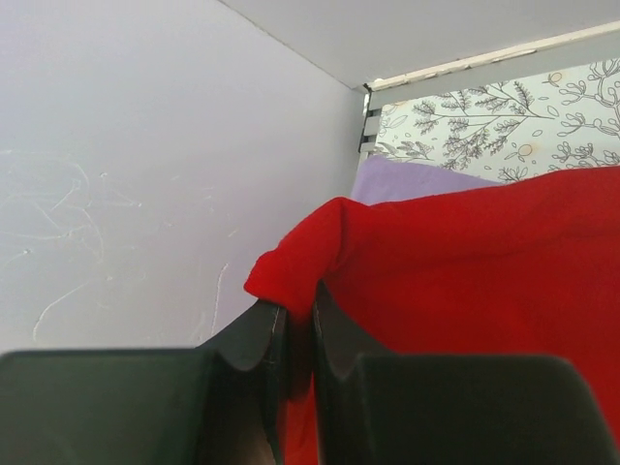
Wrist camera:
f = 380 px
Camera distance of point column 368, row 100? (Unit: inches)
Around 16.7 in.

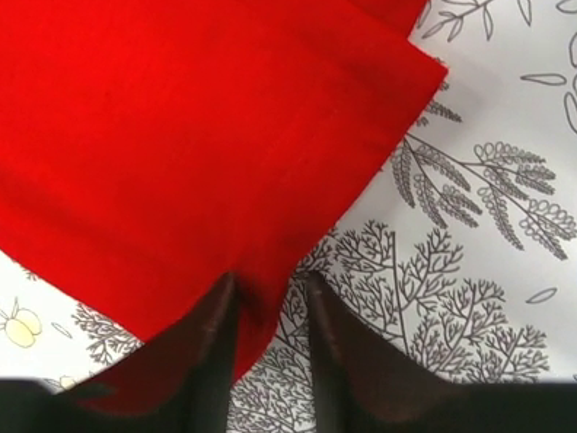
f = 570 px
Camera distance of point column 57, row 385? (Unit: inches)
Around 7.3 in.

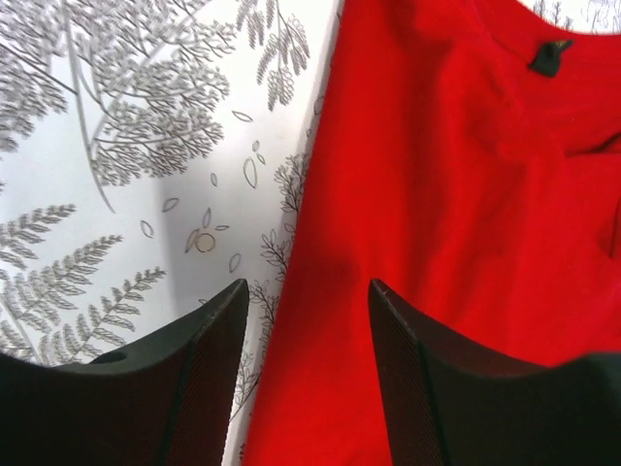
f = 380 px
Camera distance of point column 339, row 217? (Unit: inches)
Around 5.9 in.

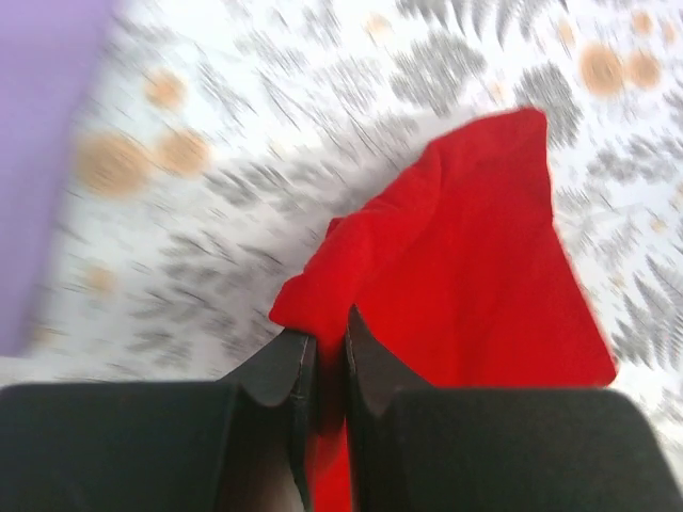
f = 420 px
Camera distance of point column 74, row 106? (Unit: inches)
Around 8.6 in.

